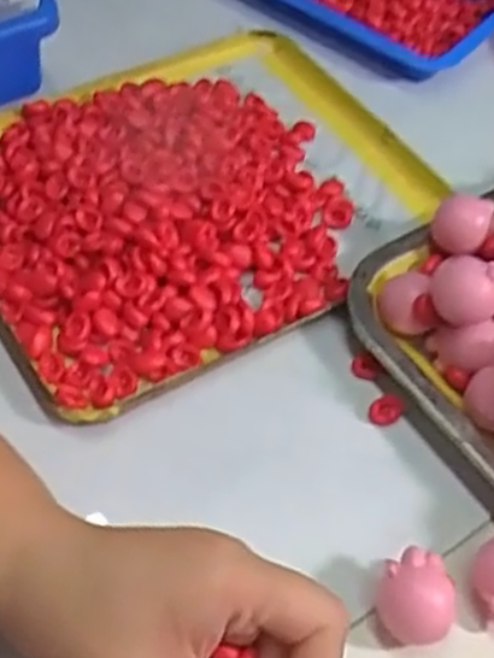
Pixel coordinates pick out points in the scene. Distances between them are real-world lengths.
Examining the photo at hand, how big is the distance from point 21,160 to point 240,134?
0.409 ft

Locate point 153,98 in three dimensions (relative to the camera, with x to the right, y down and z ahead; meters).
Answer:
(-0.054, -0.135, 0.521)

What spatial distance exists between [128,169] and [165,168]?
0.066 feet

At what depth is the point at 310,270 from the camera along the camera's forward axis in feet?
1.54

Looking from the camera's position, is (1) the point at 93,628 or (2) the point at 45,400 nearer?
(1) the point at 93,628

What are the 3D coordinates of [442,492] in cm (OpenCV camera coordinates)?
(8.4, 6.9, 41.6)

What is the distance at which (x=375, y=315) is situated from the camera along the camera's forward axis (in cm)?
44.5

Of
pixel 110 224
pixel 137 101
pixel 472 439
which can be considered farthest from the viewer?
pixel 137 101

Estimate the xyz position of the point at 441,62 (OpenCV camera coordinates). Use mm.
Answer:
(121, -167, 566)

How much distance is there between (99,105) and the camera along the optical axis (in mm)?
513

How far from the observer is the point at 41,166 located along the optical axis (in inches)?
18.78

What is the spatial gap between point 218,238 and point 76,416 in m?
0.12

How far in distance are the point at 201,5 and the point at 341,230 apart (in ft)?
0.78

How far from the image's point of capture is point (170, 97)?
522 mm

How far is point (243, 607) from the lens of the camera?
0.977 feet

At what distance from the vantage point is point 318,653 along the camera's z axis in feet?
0.97

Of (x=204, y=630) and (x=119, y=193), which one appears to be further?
(x=119, y=193)

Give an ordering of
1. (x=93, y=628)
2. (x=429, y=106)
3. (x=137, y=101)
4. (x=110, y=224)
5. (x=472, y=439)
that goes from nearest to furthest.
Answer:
1. (x=93, y=628)
2. (x=472, y=439)
3. (x=110, y=224)
4. (x=137, y=101)
5. (x=429, y=106)

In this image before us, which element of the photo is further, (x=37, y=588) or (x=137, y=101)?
(x=137, y=101)

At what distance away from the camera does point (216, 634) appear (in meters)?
0.30

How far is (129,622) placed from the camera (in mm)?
295

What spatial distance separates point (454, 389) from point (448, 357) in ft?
0.05

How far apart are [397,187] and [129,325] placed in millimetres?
186
